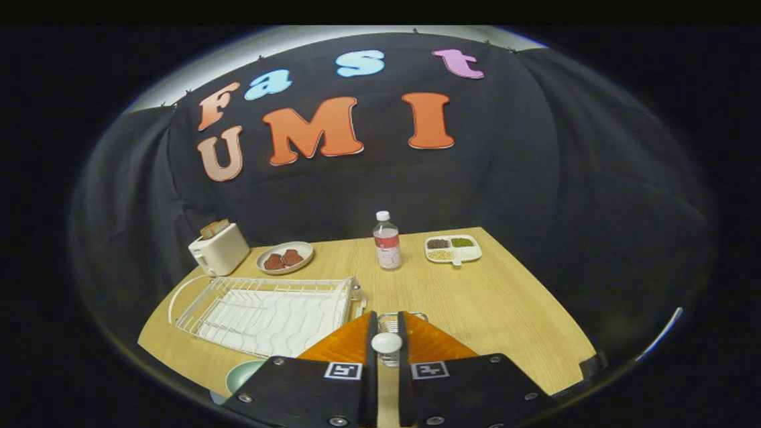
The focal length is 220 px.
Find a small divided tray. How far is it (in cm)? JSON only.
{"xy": [459, 253], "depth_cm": 60.1}
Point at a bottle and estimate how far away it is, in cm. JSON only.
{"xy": [385, 233], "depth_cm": 51.9}
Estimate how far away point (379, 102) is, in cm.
61.1
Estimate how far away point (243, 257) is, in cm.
70.4
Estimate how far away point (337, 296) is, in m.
0.48
